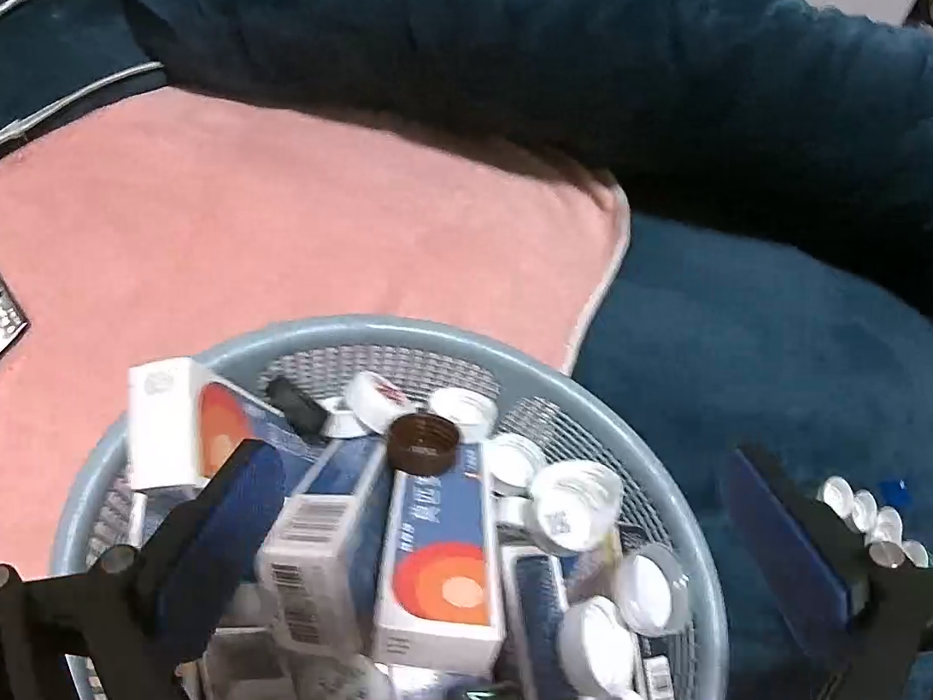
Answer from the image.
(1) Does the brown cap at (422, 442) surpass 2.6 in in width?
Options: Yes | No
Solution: No
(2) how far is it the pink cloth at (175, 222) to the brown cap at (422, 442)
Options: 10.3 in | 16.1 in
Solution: 10.3 in
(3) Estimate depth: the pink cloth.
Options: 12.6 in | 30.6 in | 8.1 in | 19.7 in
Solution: 12.6 in
